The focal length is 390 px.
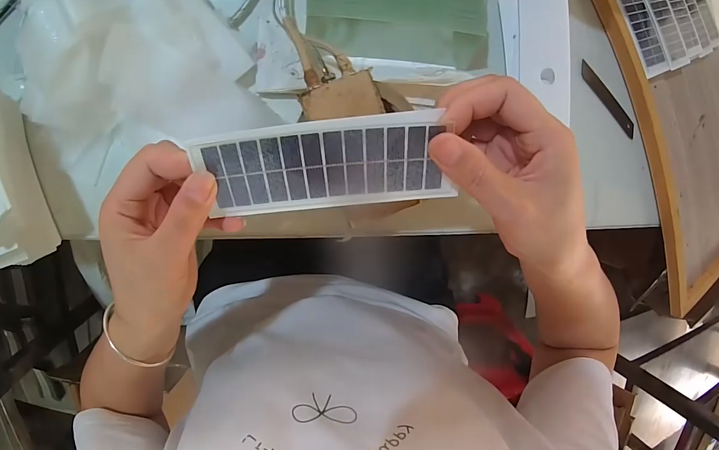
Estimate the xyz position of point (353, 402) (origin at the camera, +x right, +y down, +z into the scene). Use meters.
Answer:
(-0.006, 0.138, 0.277)

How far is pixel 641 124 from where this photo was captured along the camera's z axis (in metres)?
0.336

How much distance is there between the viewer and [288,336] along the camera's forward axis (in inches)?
13.40

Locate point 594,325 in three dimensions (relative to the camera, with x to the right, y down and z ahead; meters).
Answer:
(0.214, 0.093, 0.297)

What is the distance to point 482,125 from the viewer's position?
22.3 centimetres

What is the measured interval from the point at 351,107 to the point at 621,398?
1.189m

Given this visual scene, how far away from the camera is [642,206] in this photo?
1.185 ft

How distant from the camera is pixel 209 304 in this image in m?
0.470

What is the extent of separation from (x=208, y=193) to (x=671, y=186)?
468 mm

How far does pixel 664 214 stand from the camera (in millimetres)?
353

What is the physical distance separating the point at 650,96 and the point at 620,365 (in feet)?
3.316

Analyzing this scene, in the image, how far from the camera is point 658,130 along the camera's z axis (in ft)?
1.076

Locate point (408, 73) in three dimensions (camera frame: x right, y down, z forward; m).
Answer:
(0.038, -0.119, 0.285)

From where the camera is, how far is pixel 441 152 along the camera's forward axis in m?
0.185

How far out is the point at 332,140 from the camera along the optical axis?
190mm

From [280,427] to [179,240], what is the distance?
0.509 feet

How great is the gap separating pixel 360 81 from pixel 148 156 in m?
0.144
